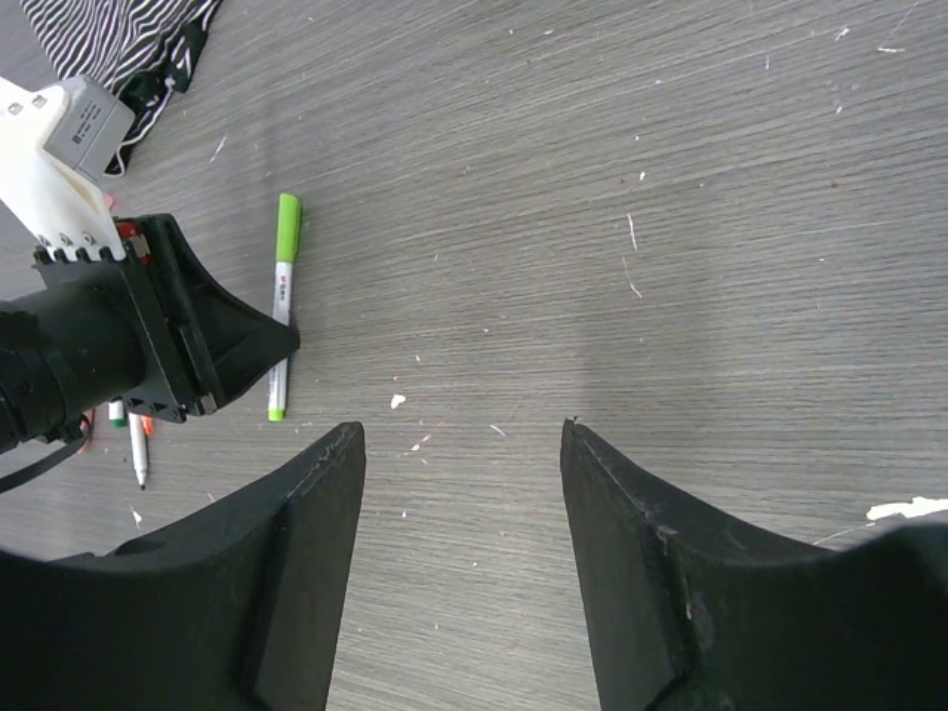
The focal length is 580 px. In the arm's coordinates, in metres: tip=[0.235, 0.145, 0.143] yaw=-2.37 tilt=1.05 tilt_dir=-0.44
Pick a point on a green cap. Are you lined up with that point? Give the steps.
Green cap: at (291, 208)
Spot straight below the gripper: (615, 421)
Gap right in the image ≈ -0.194 m
Gap up in the image ≈ 0.129 m
Image right, in the arm's axes = (cos(yaw), sin(yaw)) = (cos(-2.37), sin(-2.37)) = (-0.717, -0.697)
Image up, in the arm's axes = (-sin(yaw), cos(yaw)) = (0.697, -0.717)
Move = gap right × image right + gap up × image up = -0.194 × (-0.717, -0.697) + 0.129 × (0.697, -0.717) = (0.229, 0.043) m
Goal = tip + move = (0.235, 0.145) + (0.229, 0.043) = (0.464, 0.188) m
Distance to move = √(0.229² + 0.043²) = 0.233 m
Lined up (within 0.02 m)? 0.233 ≥ 0.02, so no
